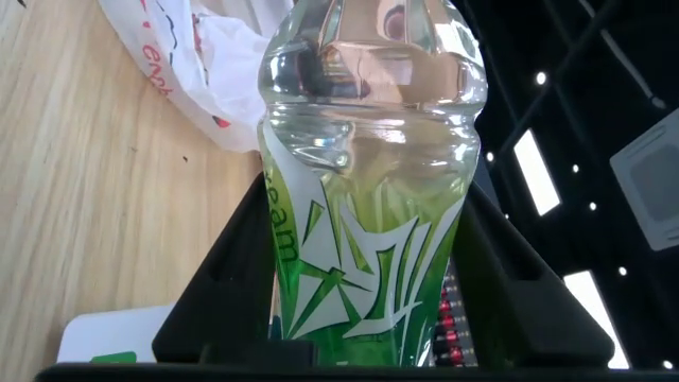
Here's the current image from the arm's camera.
Please report the distance between the lens and the spot at <369, 121>. Use centimetres. Answer in JSON.
Answer: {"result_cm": 8.2}
Checking: how far is the spot at <515, 273> from my camera right now, in centimetres? Answer in JSON.
Answer: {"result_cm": 8.5}
Which one's further back, the spot at <240, 110> or the spot at <116, 327>? Answer in JSON.
Answer: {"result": "spot at <240, 110>"}
Checking: how far is the spot at <479, 253> from my camera right now, in centimetres? Answer in JSON.
Answer: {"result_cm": 9.1}
The spot at <206, 320> is how far from the camera, in centimetres? Answer in JSON.
Answer: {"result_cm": 7.0}
From this vantage point, how far off is the spot at <201, 220>, in centimetres? Answer in JSON.
Answer: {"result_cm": 27.2}
